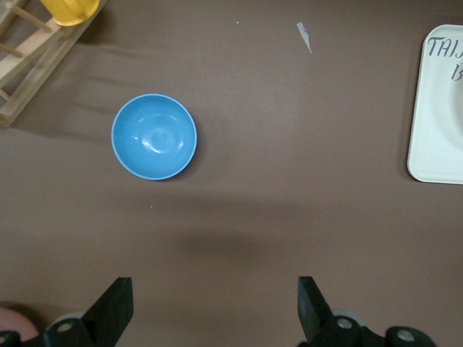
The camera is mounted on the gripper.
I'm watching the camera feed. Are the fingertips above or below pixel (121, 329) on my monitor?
above
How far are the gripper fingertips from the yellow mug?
around 43 cm
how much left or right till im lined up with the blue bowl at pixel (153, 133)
left by 13 cm
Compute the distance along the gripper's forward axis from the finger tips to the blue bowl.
around 32 cm
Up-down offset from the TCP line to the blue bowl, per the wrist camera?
up by 11 cm
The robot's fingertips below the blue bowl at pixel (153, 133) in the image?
yes
